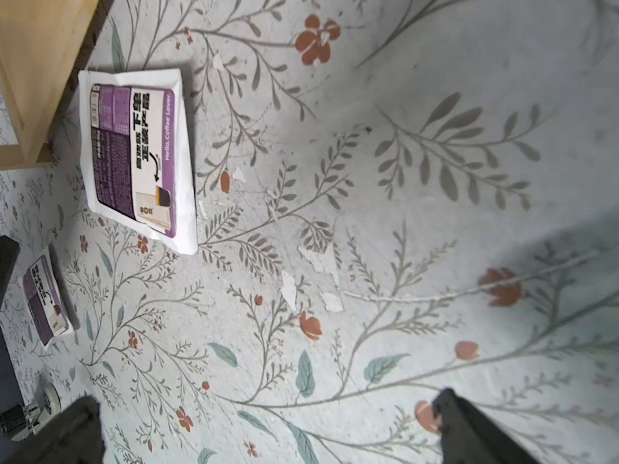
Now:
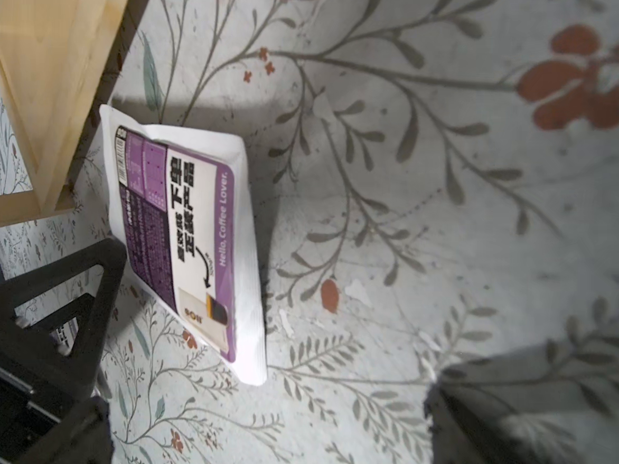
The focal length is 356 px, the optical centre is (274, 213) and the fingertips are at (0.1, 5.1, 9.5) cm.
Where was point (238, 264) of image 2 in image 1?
[177, 157]
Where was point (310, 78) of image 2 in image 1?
[210, 45]
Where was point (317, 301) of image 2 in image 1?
[219, 188]
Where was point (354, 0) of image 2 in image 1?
out of view
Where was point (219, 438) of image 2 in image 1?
[163, 319]
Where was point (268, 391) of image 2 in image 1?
[193, 265]
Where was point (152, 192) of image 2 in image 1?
[119, 123]
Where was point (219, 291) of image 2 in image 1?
[165, 180]
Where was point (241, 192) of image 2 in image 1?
[178, 106]
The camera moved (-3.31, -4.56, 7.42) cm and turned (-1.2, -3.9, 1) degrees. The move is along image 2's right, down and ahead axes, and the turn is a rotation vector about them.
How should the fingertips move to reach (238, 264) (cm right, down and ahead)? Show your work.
Same point in image 1: (177, 157)
Lens distortion: small, but non-square pixels can throw off triangulation
Depth by eye ≈ 13.5 cm
Right of the camera = (x − centre x) × depth ÷ focal length = (238 − 274) × 13.5 ÷ 356 = -1.4 cm
Down from the camera = (y − centre y) × depth ÷ focal length = (264 − 213) × 13.5 ÷ 356 = 1.9 cm
Offset = (right, down, depth) − fingertips = (-1.4, 1.9, 13.5) − (0.1, 5.1, 9.5) = (-1.5, -3.2, 4.0) cm
Between the fingers? no
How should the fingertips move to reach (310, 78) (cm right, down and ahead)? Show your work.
Same point in image 1: (210, 45)
Lens distortion: small
Corrected for the turn = (210, 45) rotated by (1.2, 3.9, -1) degrees = (231, 38)
Shift in x = 231 − 310 = -79 px
Pixels from centre = 231 − 274 = -43 px
Depth = (focal length × move right − pixels from centre × move ahead) ÷ shift = (356 × (-3.31) − (-43) × 7.42) ÷ (-79) = (-1178.36 − (-319.06)) ÷ (-79) = -859.3 ÷ (-79) = 10.9 cm
Right of the camera ≈ 1.1 cm
Down from the camera ≈ -3.9 cm
Offset = (right, down, depth) − fingertips = (1.1, -3.9, 10.9) − (0.1, 5.1, 9.5) = (1.0, -9.0, 1.4) cm
Between the fingers? no
